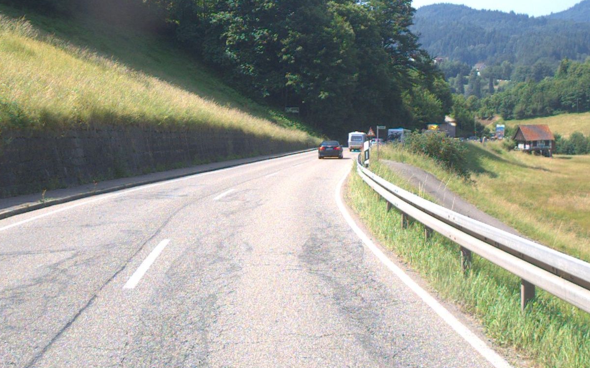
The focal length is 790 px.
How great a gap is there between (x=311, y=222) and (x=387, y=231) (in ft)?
6.82

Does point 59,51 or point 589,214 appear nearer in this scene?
point 59,51

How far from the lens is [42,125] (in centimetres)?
2288

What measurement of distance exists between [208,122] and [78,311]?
4090 cm

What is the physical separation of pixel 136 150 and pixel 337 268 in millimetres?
23746

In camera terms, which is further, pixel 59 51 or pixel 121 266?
pixel 59 51

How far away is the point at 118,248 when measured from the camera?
11234 mm

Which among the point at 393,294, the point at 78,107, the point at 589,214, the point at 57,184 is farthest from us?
the point at 589,214

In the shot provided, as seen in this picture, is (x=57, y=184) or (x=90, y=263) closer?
(x=90, y=263)

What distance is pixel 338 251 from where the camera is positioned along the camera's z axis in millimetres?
11122

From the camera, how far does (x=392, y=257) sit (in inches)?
417

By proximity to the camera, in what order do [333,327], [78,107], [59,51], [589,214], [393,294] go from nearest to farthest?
[333,327] → [393,294] → [78,107] → [59,51] → [589,214]

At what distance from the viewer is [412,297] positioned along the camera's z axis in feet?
26.1

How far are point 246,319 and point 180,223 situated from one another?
7627 mm

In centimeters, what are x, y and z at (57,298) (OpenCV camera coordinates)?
(-234, 108, 773)

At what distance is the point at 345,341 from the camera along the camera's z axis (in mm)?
6121

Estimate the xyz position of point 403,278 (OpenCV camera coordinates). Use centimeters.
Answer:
(121, 101, 903)

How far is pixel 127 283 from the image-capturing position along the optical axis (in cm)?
849

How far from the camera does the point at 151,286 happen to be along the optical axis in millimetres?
8402

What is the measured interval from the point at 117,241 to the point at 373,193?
23.7 ft

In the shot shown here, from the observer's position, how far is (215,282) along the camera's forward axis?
28.2ft

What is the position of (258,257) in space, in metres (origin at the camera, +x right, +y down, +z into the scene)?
(-0.47, 0.90, 10.26)

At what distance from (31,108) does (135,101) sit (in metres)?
12.2
